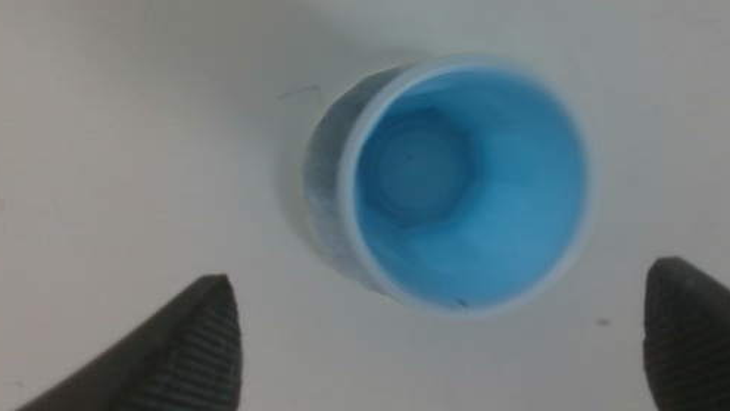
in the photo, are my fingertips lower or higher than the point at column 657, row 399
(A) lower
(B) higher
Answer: (B) higher
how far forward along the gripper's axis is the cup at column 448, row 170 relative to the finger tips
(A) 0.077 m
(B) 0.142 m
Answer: (B) 0.142 m
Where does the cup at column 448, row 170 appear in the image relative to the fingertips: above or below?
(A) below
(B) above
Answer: (B) above
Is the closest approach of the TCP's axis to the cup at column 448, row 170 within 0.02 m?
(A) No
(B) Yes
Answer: (A) No
